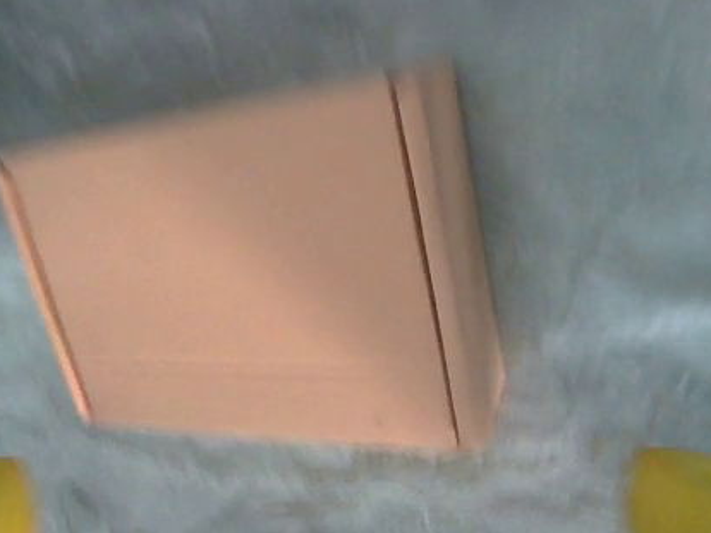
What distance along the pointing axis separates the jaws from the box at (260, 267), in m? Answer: 0.099 meters.
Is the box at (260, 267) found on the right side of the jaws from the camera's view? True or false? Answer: False.
